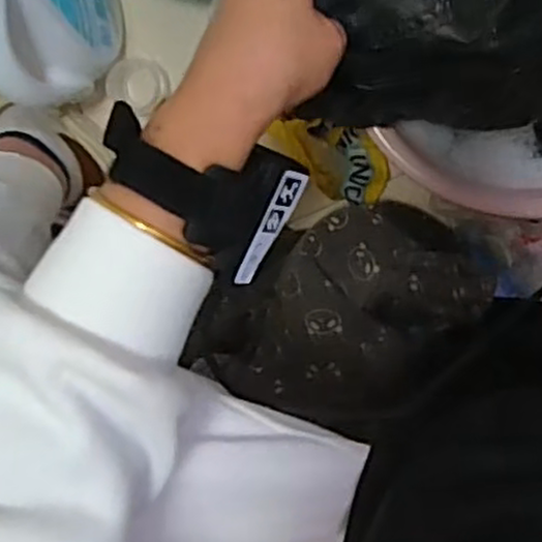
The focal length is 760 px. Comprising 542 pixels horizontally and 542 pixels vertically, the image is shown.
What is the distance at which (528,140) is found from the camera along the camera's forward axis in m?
0.60

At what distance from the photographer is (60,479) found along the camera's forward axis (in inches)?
11.57

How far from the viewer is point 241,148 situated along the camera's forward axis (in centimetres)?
31.9

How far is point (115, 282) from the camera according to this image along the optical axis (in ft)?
1.02

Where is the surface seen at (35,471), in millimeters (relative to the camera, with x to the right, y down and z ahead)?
(-82, 69, 291)

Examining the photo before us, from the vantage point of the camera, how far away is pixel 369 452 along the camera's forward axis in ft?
1.46

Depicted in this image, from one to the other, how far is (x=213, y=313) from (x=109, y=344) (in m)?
0.43

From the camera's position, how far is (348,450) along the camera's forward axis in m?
0.44

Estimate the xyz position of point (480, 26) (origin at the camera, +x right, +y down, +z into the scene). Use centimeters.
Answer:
(11.1, -13.0, 38.6)

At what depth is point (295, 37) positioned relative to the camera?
329mm

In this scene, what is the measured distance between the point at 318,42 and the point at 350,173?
13.42 inches

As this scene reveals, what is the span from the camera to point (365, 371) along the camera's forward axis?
0.62 metres

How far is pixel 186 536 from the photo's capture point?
1.256 feet

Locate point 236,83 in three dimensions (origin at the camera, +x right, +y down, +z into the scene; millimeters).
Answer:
(-14, -80, 316)
